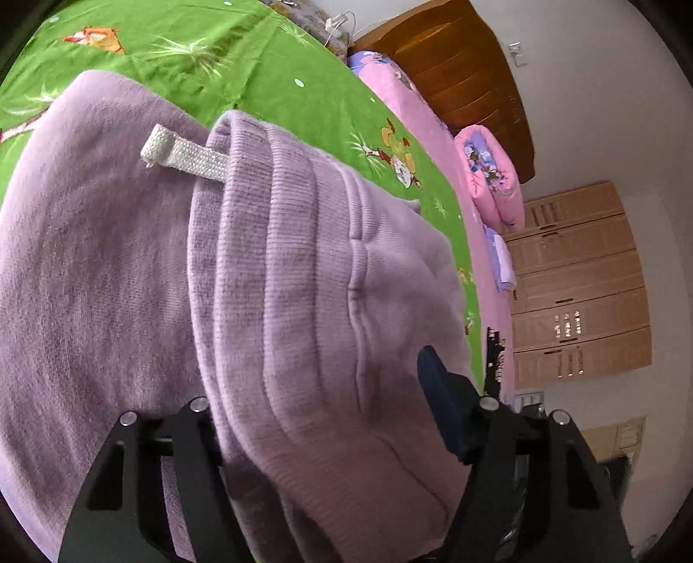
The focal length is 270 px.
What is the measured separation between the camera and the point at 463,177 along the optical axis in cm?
121.6

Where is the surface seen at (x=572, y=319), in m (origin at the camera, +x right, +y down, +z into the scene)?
(2.301, 0.347, 1.946)

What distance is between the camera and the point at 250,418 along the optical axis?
0.068m

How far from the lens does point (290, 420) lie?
7.3 cm

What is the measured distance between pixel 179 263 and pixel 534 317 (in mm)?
2953

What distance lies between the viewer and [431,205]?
15.87 inches

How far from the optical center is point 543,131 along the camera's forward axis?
136.4cm

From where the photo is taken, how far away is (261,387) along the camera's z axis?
2.92 inches

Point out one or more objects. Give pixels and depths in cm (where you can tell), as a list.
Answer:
- rolled pink quilt (489, 182): 122.3 cm
- light wooden wardrobe (581, 282)
- dark wooden headboard (468, 73): 97.4 cm
- green bed sheet (259, 73): 16.5 cm

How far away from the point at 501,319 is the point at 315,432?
5.171ft

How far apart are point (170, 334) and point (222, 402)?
4.1 centimetres

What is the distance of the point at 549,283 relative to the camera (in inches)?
84.93

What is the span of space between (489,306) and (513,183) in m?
0.723

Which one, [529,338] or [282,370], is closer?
[282,370]

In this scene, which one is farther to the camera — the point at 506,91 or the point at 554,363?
the point at 554,363

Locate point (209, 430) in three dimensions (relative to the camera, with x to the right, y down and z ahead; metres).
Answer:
(-0.040, 0.043, 0.064)

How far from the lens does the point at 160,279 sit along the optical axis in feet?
0.292

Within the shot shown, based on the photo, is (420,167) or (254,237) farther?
(420,167)
